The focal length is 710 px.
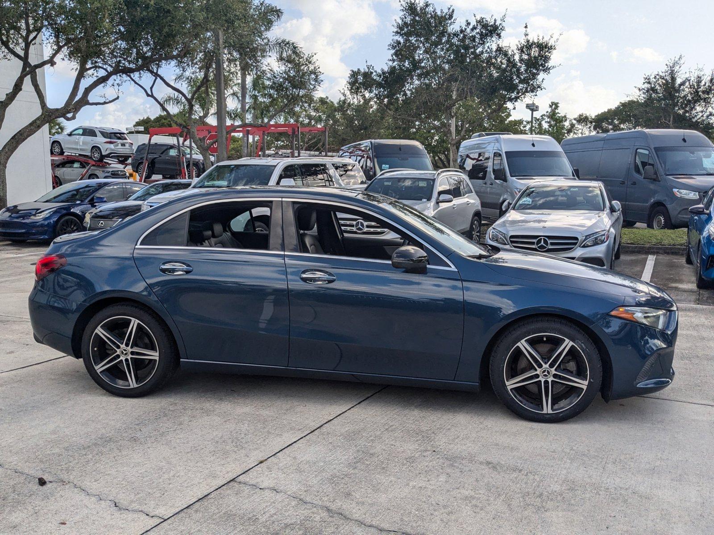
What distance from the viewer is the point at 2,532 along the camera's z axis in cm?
325

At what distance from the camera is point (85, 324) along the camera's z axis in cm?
524

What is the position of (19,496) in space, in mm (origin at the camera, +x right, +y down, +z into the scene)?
(-1715, 1164, 3588)

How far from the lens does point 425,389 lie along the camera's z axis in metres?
5.35

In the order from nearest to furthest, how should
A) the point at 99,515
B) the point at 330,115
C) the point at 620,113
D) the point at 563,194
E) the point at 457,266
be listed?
the point at 99,515
the point at 457,266
the point at 563,194
the point at 330,115
the point at 620,113

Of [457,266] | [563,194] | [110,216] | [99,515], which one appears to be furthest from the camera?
[110,216]

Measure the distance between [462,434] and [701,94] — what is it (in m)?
42.4

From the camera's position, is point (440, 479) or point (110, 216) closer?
point (440, 479)

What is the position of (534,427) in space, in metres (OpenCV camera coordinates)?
(1.16, 1.04, 4.59)

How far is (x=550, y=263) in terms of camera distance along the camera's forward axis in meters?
5.08

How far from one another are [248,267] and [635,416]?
2867mm

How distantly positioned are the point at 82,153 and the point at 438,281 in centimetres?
3694

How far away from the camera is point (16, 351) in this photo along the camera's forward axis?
6457mm

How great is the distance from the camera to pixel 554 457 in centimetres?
411

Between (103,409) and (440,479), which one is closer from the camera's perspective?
(440,479)

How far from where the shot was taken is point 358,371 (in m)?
4.84

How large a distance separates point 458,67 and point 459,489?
31.8 m

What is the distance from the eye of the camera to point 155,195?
16672mm

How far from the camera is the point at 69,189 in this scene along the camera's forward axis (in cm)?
1731

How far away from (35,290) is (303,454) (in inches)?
105

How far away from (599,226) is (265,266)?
22.8 feet

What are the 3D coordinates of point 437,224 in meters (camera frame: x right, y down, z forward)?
(0.63, -0.34, 5.57)
